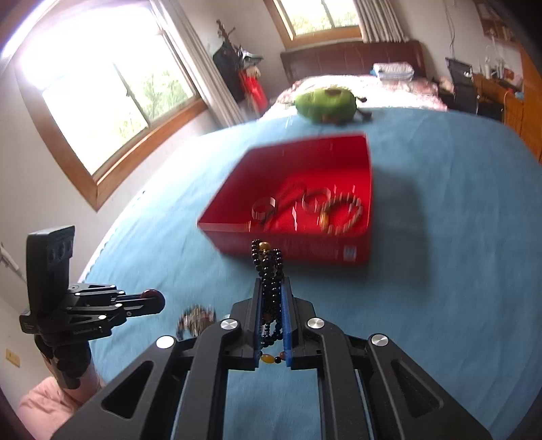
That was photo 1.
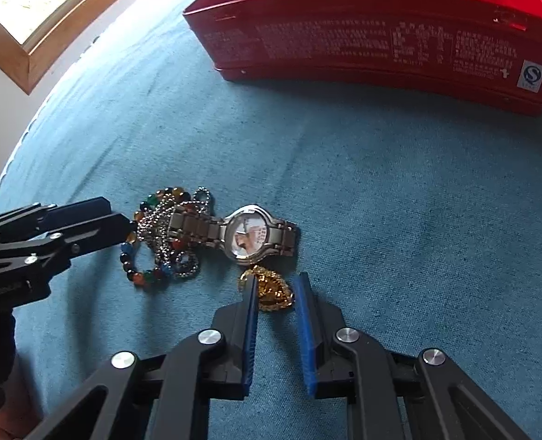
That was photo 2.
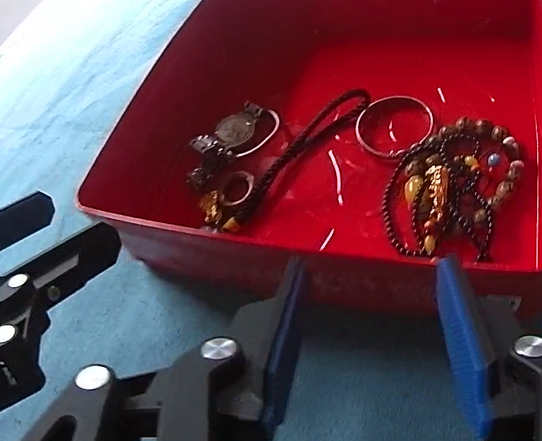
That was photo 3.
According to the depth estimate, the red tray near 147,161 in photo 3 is one foot from the camera.
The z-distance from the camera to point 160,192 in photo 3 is one foot.
